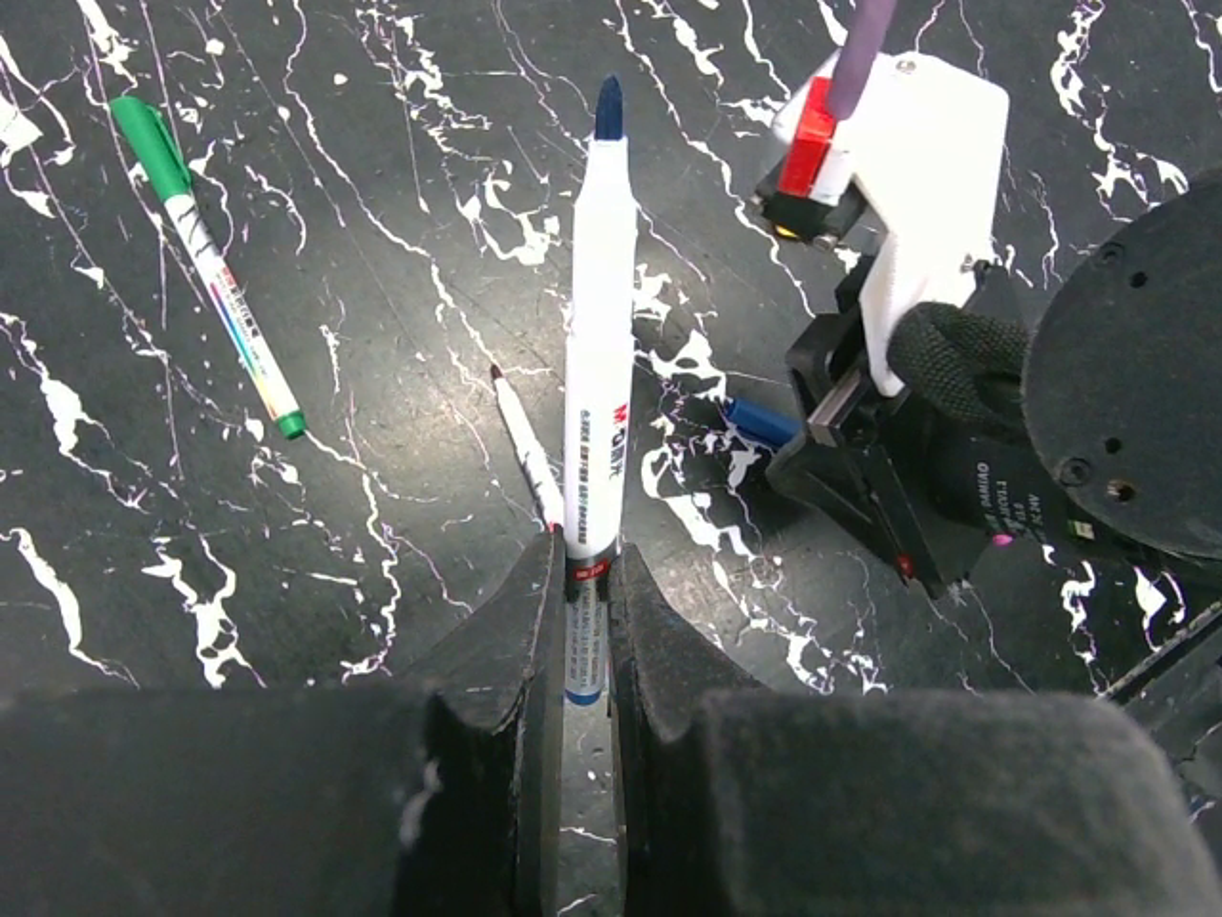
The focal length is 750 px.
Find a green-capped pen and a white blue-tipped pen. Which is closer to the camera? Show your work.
Green-capped pen: pixel (138, 119), depth ≈ 27.9 cm
White blue-tipped pen: pixel (600, 348), depth ≈ 10.5 cm
Compare the depths: 10.5 < 27.9
Closer to the camera: white blue-tipped pen
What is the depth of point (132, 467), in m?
0.28
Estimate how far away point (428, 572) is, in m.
0.30
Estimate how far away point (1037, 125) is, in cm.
36.5
